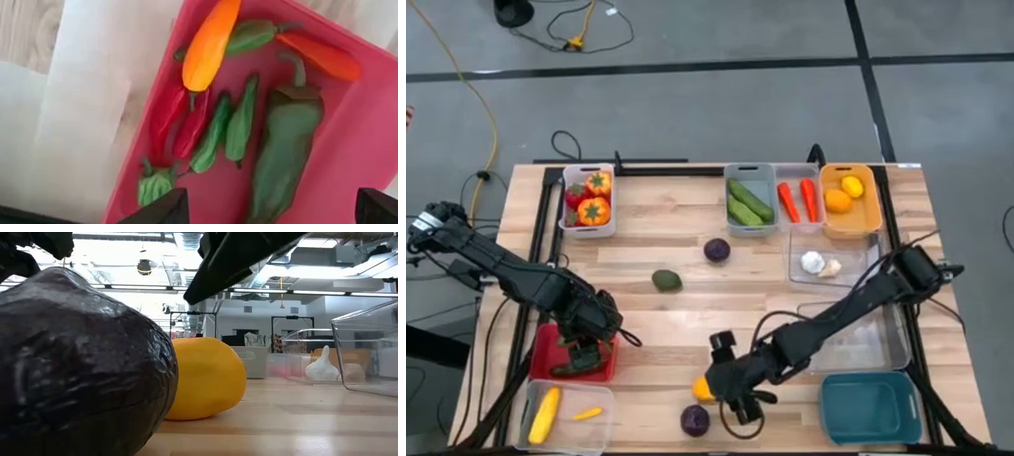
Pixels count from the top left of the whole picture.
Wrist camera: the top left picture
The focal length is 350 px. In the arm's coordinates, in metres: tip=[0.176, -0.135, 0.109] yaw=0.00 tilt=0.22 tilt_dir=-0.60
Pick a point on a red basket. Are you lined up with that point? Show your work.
Red basket: at (381, 153)
Spot straight below the gripper: (223, 92)
Error right in the picture ≈ 0.076 m
Error up in the picture ≈ -0.021 m
Picture right, in the arm's axes = (cos(yaw), sin(yaw)) = (cos(0.00), sin(0.00)) = (1.000, 0.000)
Picture up, in the arm's axes = (-sin(yaw), cos(yaw)) = (0.000, 1.000)
Move = error right * picture right + error up * picture up = 0.076 * (1.000, 0.000) + (-0.021) * (0.000, 1.000) = (0.076, -0.021) m
Goal = tip + move = (0.176, -0.135) + (0.076, -0.021) = (0.252, -0.156) m
Length of the move = sqrt(0.076^2 + (-0.021)^2) = 0.079 m
Lined up (within 0.02 m)? 0.079 >= 0.02, so no
